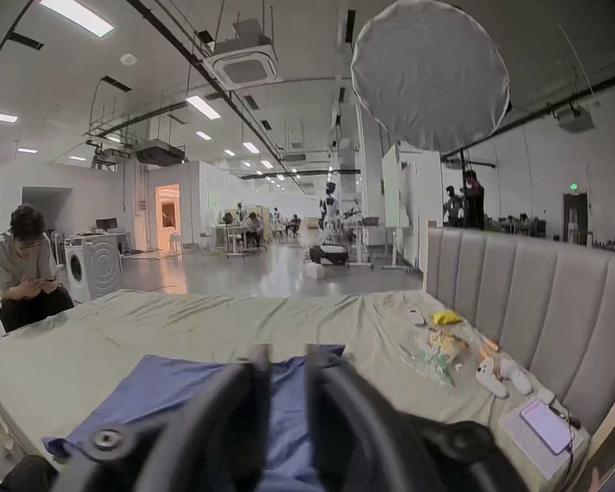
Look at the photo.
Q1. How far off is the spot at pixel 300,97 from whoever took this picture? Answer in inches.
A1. 264.5 inches or so.

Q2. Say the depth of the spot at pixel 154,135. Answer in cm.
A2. 620.9 centimeters.

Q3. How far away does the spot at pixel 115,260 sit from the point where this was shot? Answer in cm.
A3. Looks like 231.6 centimeters.

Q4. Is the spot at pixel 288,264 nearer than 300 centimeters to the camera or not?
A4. no

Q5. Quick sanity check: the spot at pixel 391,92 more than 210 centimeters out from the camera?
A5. no

